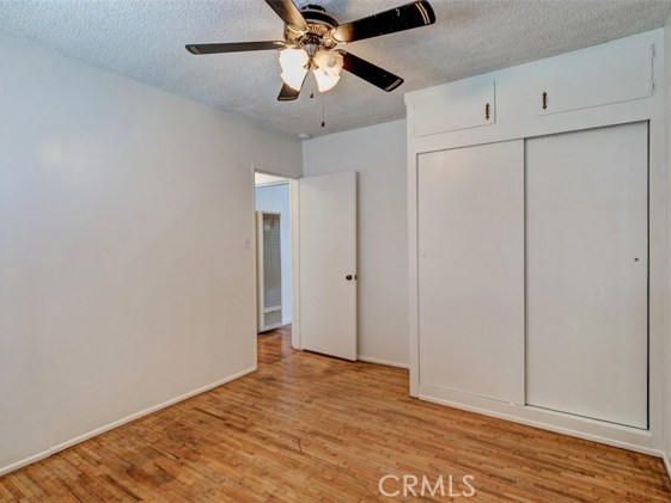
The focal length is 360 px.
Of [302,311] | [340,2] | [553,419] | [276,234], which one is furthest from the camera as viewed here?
[276,234]

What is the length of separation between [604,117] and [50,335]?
3699 mm

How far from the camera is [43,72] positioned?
2128mm

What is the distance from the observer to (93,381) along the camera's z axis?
236 centimetres

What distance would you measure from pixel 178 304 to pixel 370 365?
2.03m

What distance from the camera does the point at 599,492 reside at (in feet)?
6.22

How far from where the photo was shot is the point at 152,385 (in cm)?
272

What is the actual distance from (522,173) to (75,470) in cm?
338

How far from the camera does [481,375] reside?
2761 mm

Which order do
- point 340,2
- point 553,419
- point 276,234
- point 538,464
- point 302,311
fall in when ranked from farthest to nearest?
point 276,234 → point 302,311 → point 553,419 → point 538,464 → point 340,2

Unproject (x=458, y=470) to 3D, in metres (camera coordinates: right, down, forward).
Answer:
(0.69, 1.24, 2.07)

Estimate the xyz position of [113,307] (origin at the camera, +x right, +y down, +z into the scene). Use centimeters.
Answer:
(-157, 40, 247)

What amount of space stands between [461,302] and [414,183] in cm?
102

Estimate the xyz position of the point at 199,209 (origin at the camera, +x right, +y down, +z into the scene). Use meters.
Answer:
(-1.19, -0.36, 3.07)

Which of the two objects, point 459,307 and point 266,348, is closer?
point 459,307

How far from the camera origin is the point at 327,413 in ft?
8.93

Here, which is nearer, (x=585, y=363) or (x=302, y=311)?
(x=585, y=363)

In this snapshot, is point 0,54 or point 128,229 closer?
point 0,54

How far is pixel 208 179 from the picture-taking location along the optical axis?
10.3ft

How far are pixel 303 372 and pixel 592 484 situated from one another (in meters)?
2.33

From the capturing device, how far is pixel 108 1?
1.73 meters

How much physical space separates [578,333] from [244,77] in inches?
114

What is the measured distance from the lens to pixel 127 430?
2450mm
